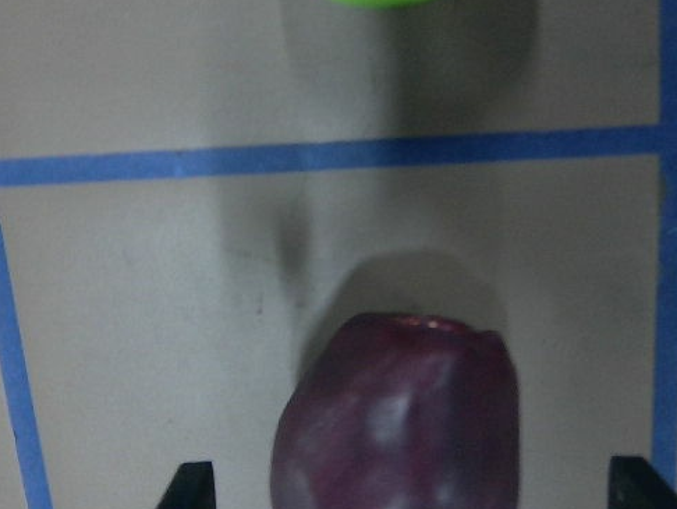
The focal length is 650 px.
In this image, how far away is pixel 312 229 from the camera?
223 mm

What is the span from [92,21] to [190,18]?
0.104 feet

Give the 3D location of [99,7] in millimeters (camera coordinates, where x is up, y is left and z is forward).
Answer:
(79, 77, 208)

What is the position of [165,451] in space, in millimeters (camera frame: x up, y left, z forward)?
(-74, 65, 246)

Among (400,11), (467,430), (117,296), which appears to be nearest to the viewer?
(467,430)

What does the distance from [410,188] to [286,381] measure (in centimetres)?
8.3

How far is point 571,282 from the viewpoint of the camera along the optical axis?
8.75 inches

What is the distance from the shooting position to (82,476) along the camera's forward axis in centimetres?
25.0

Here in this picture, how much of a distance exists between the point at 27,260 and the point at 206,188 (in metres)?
0.069

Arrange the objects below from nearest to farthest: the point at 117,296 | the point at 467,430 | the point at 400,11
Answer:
the point at 467,430, the point at 400,11, the point at 117,296

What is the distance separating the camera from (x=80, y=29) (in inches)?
8.28

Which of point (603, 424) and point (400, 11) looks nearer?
point (400, 11)

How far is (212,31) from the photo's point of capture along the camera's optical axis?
208 mm

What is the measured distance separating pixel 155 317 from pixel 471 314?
4.42 inches

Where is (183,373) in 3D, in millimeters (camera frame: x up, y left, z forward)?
(-43, 56, 238)

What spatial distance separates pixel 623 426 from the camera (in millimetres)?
234

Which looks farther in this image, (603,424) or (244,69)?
(603,424)

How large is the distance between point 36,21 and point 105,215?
0.216 ft

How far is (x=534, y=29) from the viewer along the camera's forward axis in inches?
8.00

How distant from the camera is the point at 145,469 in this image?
24.8 cm

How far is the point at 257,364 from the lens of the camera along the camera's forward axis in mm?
236

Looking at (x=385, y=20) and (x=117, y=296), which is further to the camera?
(x=117, y=296)

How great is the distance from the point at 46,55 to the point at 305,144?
8.9 cm
